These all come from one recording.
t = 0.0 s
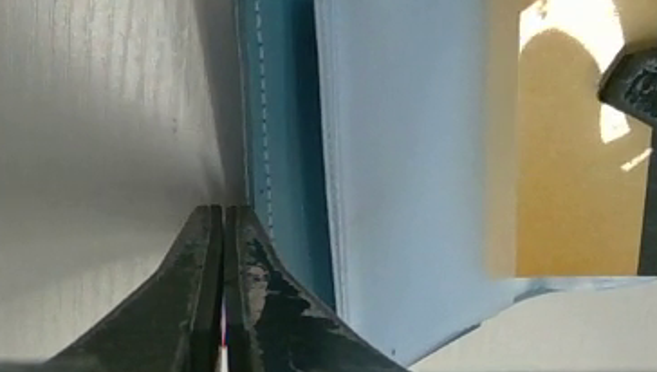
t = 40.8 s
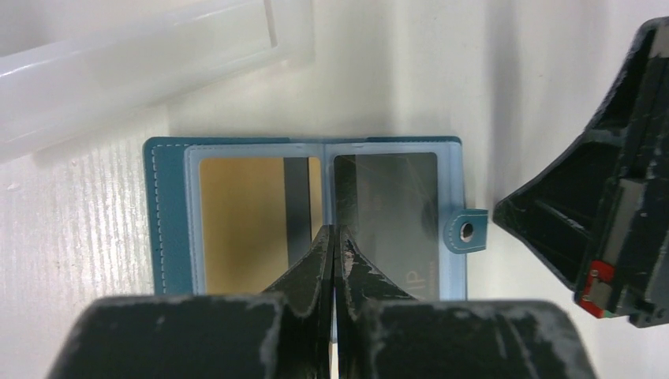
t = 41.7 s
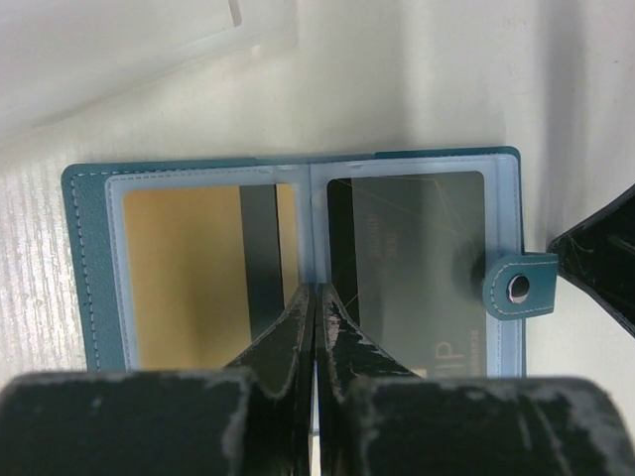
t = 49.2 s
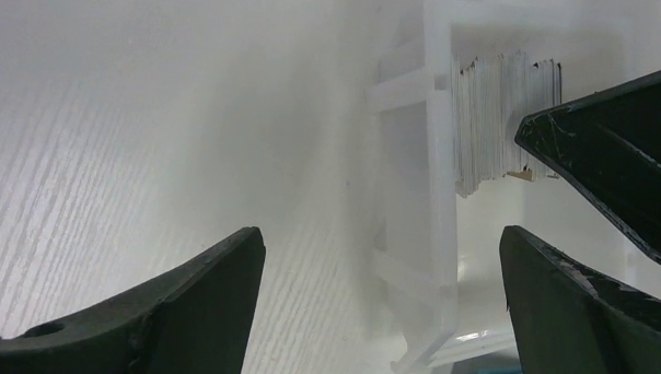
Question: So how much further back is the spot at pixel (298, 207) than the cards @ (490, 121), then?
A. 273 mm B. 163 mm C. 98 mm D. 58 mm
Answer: D.

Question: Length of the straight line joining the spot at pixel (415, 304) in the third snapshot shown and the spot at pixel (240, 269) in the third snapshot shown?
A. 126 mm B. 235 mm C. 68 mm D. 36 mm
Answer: C.

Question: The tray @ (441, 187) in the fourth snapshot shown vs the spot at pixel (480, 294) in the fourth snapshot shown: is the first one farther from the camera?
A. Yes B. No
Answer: B.

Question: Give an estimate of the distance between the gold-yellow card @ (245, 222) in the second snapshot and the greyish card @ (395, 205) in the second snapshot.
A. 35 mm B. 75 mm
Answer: B.

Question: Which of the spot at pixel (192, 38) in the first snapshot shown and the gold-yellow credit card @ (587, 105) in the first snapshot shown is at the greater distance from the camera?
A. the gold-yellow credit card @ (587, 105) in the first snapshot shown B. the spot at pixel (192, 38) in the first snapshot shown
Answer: A.

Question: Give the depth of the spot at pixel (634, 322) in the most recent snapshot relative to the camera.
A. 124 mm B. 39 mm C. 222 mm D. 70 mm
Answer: D.

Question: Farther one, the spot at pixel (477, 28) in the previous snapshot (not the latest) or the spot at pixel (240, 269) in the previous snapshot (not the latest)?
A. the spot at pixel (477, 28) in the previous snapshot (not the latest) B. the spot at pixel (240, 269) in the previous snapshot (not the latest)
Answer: A.

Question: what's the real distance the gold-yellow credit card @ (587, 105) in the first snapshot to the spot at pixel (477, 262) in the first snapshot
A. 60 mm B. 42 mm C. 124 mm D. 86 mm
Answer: B.

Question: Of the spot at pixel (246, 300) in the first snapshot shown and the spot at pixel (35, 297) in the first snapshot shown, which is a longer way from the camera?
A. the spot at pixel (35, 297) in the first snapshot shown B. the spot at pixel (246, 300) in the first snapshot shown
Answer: A.

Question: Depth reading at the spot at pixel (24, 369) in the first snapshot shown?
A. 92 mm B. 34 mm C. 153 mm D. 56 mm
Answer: B.

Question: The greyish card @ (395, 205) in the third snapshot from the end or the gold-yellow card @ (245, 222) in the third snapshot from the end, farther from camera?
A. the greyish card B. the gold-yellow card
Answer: A.

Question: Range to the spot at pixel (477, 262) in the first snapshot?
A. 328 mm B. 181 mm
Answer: B.

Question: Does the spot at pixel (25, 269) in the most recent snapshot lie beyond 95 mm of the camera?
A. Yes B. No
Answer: A.

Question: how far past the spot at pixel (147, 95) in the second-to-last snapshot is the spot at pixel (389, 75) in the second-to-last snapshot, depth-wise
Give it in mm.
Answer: 22 mm

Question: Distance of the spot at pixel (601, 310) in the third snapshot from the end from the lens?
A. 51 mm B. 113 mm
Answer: B.

